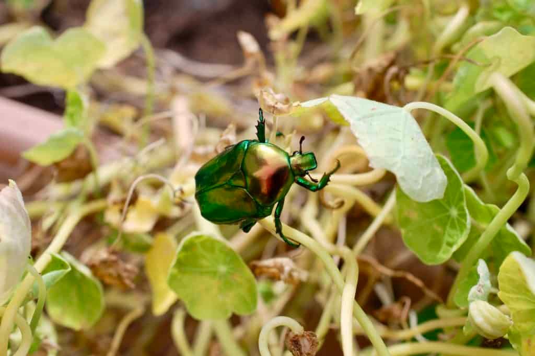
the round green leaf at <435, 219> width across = 0.8 in
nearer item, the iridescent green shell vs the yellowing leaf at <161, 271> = the iridescent green shell
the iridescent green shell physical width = 0.6 in
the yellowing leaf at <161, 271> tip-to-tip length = 0.8 in
